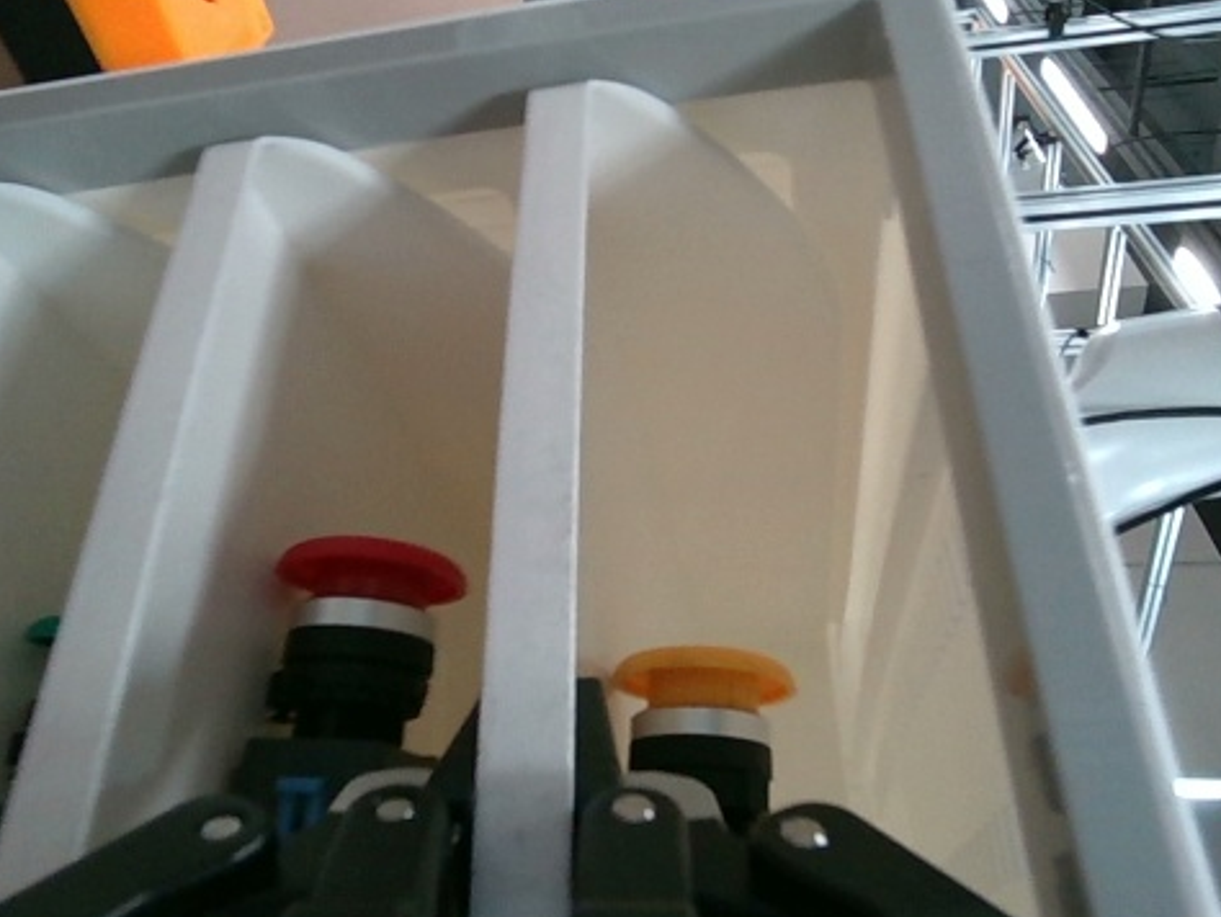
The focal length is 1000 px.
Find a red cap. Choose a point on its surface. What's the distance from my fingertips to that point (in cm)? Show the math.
Where the fingertips would meet: pixel (540, 767), depth ≈ 16.4 cm
Red cap: pixel (379, 570), depth ≈ 20.2 cm
Ahead = object depth - fingertip depth = 20.2 - 16.4 = 3.8 cm
Right of the fingertips ≈ -3.5 cm
Down from the fingertips ≈ -2.6 cm
Total distance = √(ahead² + right² + down²) = √(3.8² + (-3.5)² + (-2.6)²) = 5.8 cm
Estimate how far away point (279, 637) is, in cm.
20.0
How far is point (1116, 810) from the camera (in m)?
0.103
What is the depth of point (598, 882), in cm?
9.8
